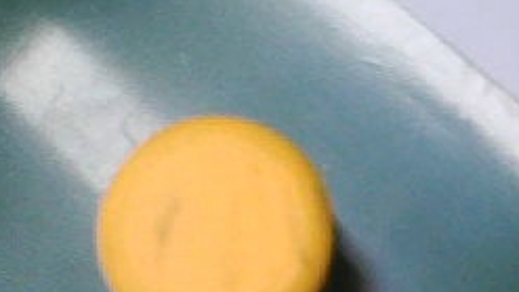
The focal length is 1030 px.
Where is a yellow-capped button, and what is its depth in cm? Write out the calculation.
Location: (215, 223)
Opposite edges: (97, 235), (333, 235)
Size in the image = 333 - 97 = 236 px
Actual size ≈ 3.1 cm
Depth = focal length * actual size / size in the image = 1030 * 3.1 / 236 = 13.5 cm
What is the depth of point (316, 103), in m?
0.24
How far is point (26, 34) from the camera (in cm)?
24.7
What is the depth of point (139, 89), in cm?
24.3
